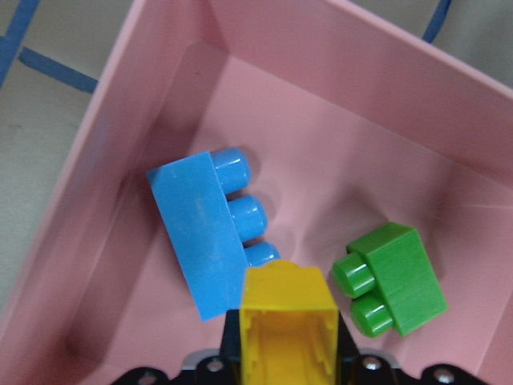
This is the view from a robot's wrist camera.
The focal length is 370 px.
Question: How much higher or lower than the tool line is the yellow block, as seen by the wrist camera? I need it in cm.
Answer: Jog 2.0 cm up.

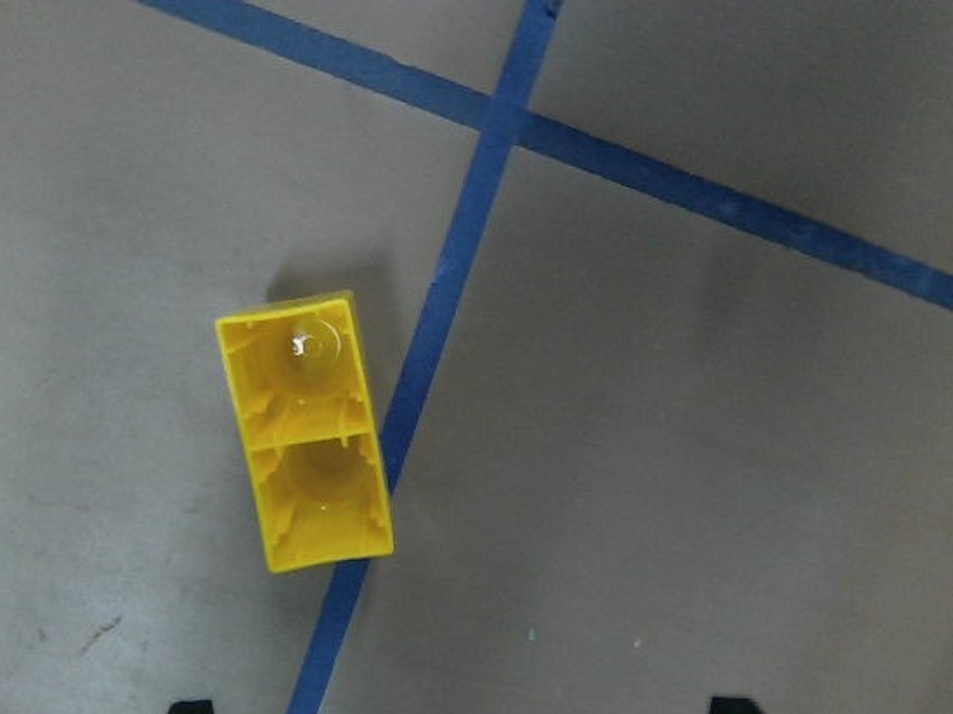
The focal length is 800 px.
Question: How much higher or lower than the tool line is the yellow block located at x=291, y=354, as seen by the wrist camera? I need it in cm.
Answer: Jog 6.8 cm up.

